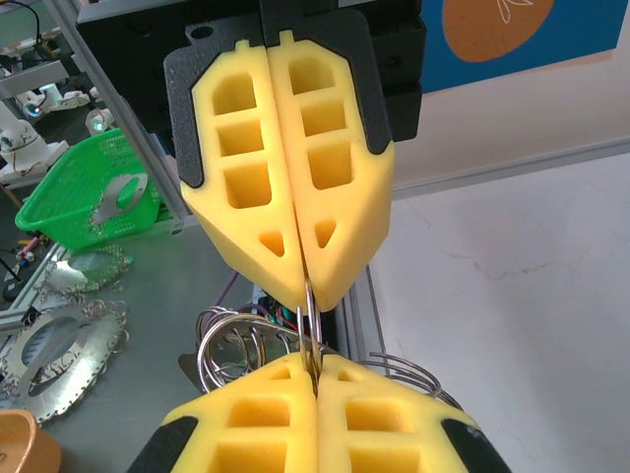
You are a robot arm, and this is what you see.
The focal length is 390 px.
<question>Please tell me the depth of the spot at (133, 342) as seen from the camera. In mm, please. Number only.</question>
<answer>549</answer>
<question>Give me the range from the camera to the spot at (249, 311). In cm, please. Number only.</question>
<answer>54.3</answer>
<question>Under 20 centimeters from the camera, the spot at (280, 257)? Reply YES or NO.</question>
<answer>YES</answer>
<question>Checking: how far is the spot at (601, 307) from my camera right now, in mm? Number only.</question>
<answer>426</answer>
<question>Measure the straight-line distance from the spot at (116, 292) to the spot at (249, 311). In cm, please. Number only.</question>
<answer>25.9</answer>
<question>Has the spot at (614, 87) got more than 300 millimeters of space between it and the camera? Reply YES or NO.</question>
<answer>YES</answer>
